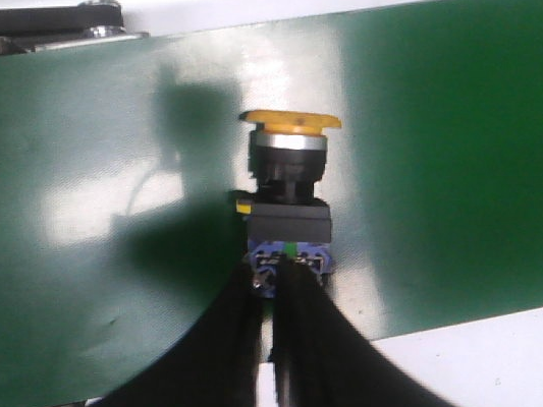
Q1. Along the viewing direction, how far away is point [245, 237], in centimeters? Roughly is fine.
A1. 22 cm

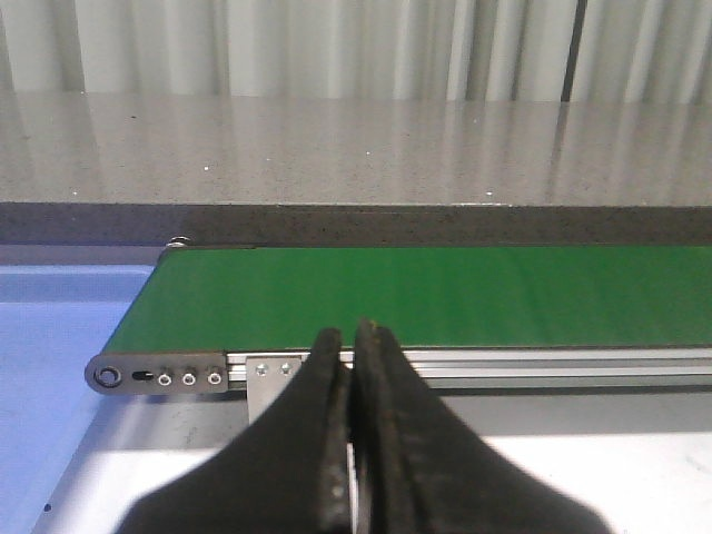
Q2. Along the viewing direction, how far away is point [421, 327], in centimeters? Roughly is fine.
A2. 36 cm

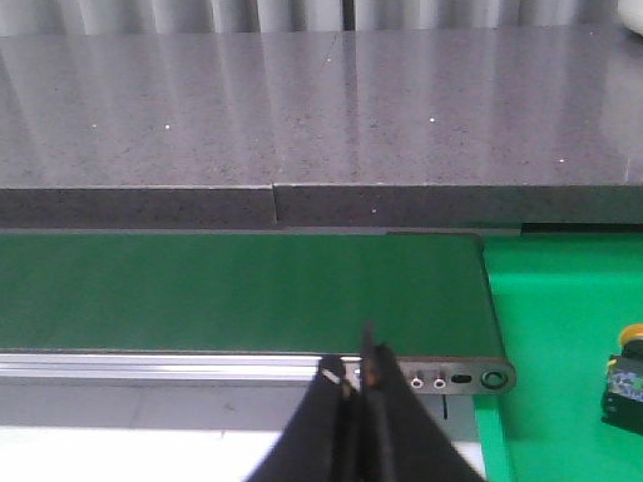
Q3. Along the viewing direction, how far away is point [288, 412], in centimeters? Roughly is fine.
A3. 45 cm

